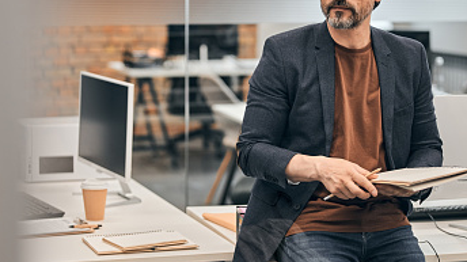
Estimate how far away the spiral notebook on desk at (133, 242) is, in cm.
236.1
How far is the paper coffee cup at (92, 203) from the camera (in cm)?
271.1
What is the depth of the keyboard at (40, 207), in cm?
271.0
